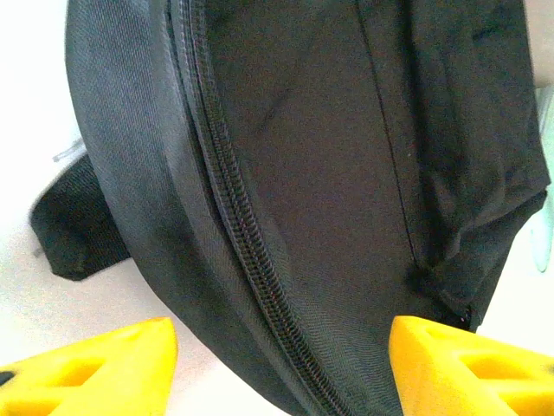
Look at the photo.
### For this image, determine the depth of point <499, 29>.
Approximately 30.9 centimetres

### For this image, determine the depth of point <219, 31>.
Approximately 18.3 centimetres

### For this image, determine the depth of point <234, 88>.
Approximately 19.3 centimetres

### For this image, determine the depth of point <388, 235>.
Approximately 28.6 centimetres

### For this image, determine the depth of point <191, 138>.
Approximately 9.0 centimetres

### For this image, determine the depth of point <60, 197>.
Approximately 14.3 centimetres

